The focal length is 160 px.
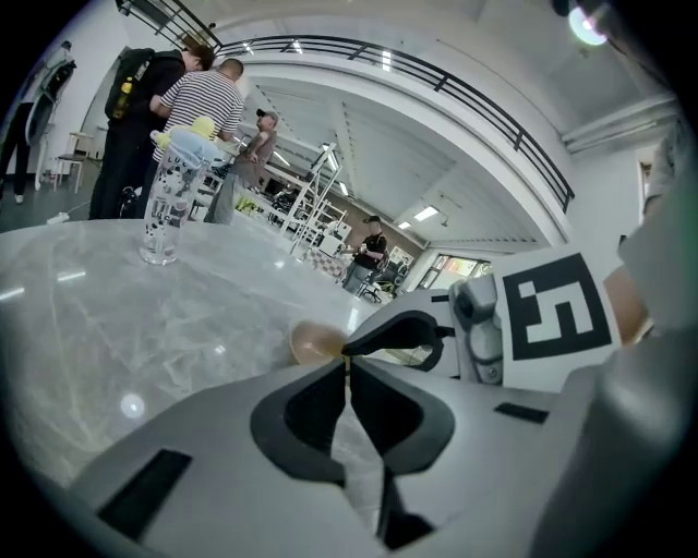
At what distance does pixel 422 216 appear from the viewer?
3386 millimetres

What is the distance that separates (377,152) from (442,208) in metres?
1.801

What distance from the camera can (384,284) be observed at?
4309mm

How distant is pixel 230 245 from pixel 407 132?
8.536 ft

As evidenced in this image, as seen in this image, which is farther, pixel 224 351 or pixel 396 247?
pixel 396 247

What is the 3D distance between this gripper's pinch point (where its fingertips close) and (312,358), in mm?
148

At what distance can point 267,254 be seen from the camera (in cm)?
51.6

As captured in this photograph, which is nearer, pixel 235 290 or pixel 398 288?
pixel 235 290

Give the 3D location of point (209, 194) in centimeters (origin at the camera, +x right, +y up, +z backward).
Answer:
(-266.8, 158.1, -243.1)

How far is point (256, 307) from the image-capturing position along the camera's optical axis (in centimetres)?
26.9

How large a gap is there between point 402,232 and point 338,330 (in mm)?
4560

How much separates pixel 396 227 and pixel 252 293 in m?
4.575

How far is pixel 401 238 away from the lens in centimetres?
439.7

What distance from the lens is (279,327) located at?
10.35 inches

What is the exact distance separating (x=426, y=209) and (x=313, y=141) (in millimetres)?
3250

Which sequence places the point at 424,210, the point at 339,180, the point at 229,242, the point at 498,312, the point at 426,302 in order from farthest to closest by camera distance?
1. the point at 339,180
2. the point at 424,210
3. the point at 229,242
4. the point at 426,302
5. the point at 498,312

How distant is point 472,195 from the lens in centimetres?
208.7

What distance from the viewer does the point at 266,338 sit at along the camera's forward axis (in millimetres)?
224

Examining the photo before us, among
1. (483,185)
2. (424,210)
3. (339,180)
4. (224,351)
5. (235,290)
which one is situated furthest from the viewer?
(339,180)

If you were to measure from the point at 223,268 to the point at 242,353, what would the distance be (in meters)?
0.213

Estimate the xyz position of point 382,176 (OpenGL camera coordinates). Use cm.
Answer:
(81.0, 234.0, -344.9)

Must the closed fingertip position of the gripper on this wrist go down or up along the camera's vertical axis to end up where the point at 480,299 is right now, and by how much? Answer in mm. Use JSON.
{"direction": "up", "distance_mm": 39}

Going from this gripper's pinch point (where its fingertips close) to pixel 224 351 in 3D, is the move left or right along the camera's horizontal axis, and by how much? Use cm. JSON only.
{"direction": "left", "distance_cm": 15.9}

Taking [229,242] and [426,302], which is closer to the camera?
[426,302]

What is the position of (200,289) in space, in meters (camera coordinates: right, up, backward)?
(-0.242, -0.022, -0.216)

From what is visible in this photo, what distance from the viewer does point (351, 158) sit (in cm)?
332.9

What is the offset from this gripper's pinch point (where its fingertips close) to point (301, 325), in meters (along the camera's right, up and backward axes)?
(-0.076, -0.020, -0.124)
